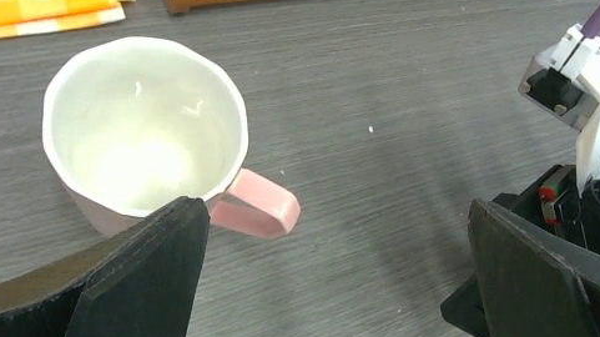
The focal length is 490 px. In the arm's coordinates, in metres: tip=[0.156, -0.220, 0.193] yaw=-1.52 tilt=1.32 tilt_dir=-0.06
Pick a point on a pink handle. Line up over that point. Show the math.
Pink handle: pixel (267, 215)
Where the gripper would land: (232, 294)
Offset right in the image ≈ -0.003 m
Offset up in the image ≈ 0.023 m
Image right, in the arm's axes = (cos(yaw), sin(yaw)) = (cos(-1.52), sin(-1.52)) = (0.051, -0.999)
Image up, in the arm's axes = (-sin(yaw), cos(yaw)) = (0.999, 0.051)
Move = offset right × image right + offset up × image up = -0.003 × (0.051, -0.999) + 0.023 × (0.999, 0.051) = (0.023, 0.004) m
Goal = tip + move = (0.156, -0.220) + (0.023, 0.004) = (0.179, -0.216) m
Length of the move = √(0.023² + 0.004²) = 0.023 m
Lined up to begin with (within 0.02 m)? 0.023 ≥ 0.02, so no
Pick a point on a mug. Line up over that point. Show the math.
Mug: pixel (145, 117)
Where the gripper would land: (232, 294)
Offset right in the image ≈ -0.065 m
Offset up in the image ≈ 0.087 m
Image right, in the arm's axes = (cos(yaw), sin(yaw)) = (cos(-1.52), sin(-1.52)) = (0.051, -0.999)
Image up, in the arm's axes = (-sin(yaw), cos(yaw)) = (0.999, 0.051)
Move = offset right × image right + offset up × image up = -0.065 × (0.051, -0.999) + 0.087 × (0.999, 0.051) = (0.084, 0.069) m
Goal = tip + move = (0.156, -0.220) + (0.084, 0.069) = (0.240, -0.151) m
Length of the move = √(0.084² + 0.069²) = 0.109 m
Lined up to begin with (within 0.02 m)? 0.109 ≥ 0.02, so no
